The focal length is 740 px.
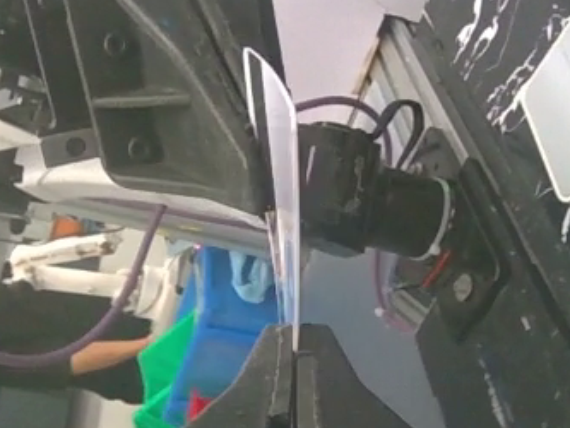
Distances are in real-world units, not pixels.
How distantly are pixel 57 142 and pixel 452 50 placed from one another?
473 mm

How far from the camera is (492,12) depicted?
1.900 feet

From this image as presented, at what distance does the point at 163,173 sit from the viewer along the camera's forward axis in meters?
0.203

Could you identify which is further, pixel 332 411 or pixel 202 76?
pixel 202 76

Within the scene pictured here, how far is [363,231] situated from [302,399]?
42.3cm

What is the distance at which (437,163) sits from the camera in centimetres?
59.8

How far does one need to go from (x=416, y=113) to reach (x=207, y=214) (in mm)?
251

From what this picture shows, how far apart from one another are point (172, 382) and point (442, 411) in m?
0.504

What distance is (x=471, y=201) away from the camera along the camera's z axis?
535mm

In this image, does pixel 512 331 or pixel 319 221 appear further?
pixel 319 221

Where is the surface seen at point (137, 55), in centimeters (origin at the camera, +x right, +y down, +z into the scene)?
(-4.1, -4.4, 20.9)

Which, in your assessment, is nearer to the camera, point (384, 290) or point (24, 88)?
point (24, 88)

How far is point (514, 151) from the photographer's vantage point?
498 mm

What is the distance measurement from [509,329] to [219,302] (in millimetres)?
496

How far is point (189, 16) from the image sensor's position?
176 millimetres

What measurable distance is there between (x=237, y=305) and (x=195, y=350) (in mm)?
74

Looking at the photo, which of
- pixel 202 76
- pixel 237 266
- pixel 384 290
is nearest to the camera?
pixel 202 76

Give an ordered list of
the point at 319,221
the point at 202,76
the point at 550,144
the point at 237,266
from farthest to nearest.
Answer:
the point at 237,266
the point at 319,221
the point at 550,144
the point at 202,76

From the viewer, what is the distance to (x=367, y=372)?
0.646 metres

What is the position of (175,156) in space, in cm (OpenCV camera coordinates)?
(-2.9, -1.5, 20.1)

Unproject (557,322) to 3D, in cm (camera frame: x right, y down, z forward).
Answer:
(15.3, 6.1, 41.1)

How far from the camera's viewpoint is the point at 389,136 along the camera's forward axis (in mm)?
725

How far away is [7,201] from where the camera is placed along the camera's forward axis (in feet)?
1.903
